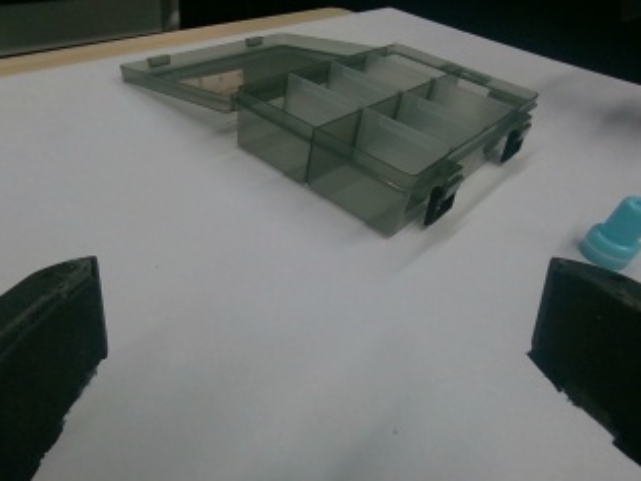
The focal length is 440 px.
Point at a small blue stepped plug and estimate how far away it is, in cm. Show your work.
Pixel: (621, 234)
Opposite edges: (607, 218), (640, 251)
Apparent size = √((640 - 607)² + (251 - 218)²) = 47 px
Real size ≈ 2.5 cm
Distance from the camera = focal length · real size / apparent size = 440 · 2.5 / 47 = 23.4 cm
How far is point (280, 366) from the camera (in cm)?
17.8
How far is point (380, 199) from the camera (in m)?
0.244
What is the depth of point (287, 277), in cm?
21.7
